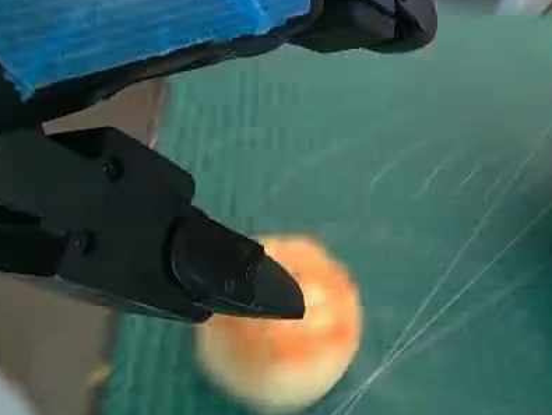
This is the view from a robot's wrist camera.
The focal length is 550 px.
In camera coordinates, the spot at (280, 234) has a depth of 32.1 cm.
The Euclidean distance from the spot at (213, 387) to the spot at (334, 116) measures 20.7 cm.
From the viewpoint of this photo, the spot at (475, 203) is 34.1 cm away.
